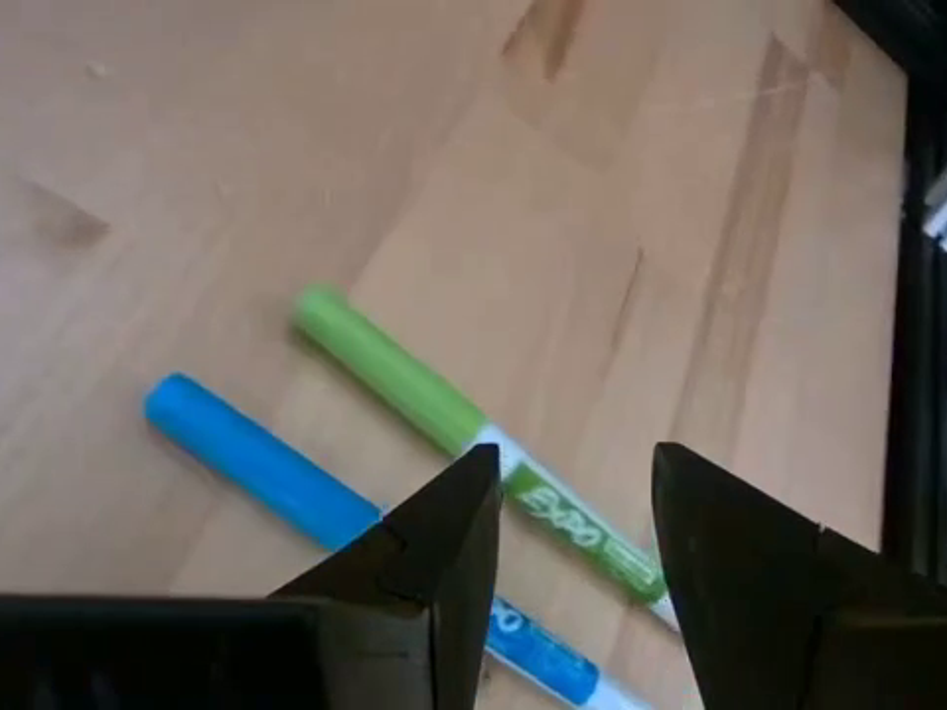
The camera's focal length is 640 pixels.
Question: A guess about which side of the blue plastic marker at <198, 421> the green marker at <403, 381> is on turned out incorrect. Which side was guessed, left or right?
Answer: Left

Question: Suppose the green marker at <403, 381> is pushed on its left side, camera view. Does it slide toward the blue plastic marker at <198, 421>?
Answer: No

